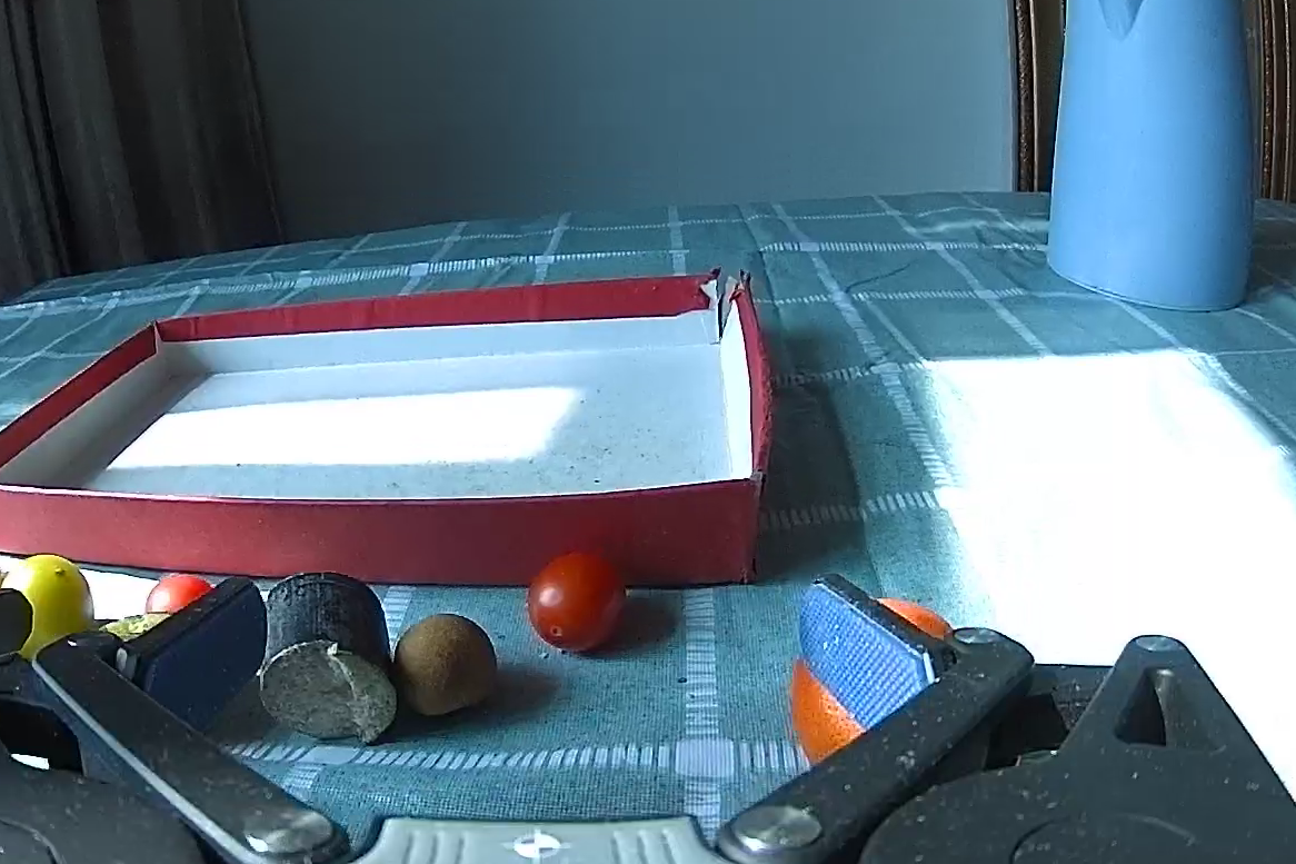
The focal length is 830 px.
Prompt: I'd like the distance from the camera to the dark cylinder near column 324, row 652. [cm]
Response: Around 19 cm

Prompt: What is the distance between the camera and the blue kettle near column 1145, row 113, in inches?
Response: Around 14 in

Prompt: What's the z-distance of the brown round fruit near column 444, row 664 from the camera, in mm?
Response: Around 193 mm

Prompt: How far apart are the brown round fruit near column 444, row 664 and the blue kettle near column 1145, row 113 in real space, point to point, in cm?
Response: Around 47 cm

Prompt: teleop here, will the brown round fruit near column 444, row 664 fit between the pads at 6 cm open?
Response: Yes

